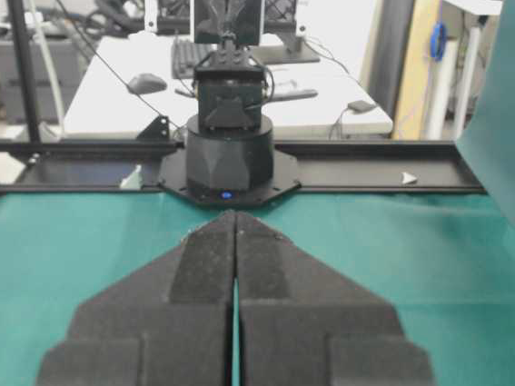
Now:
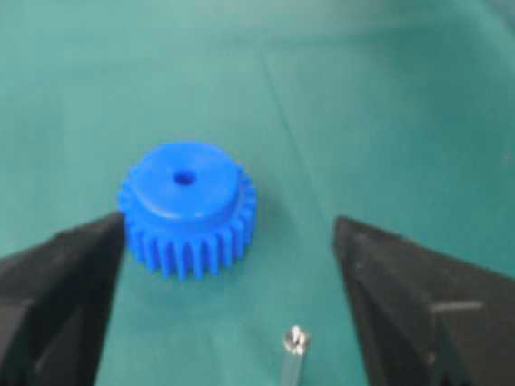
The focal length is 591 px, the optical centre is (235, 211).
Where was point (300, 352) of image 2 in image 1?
out of view
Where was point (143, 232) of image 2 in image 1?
out of view
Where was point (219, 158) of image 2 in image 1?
out of view
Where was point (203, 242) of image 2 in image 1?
out of view
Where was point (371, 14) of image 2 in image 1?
[462, 291]
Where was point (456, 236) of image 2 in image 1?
out of view
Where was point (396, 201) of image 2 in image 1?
out of view
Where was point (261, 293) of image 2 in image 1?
out of view
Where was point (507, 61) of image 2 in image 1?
out of view
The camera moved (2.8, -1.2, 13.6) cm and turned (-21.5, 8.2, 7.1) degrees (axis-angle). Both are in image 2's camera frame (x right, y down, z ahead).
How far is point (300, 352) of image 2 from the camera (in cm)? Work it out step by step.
Match in image 1: out of view, so can't triangulate
Depth by eye: about 26.3 cm
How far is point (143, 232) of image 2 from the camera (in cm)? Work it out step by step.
Match in image 1: out of view, so can't triangulate
Depth by eye: about 32.3 cm
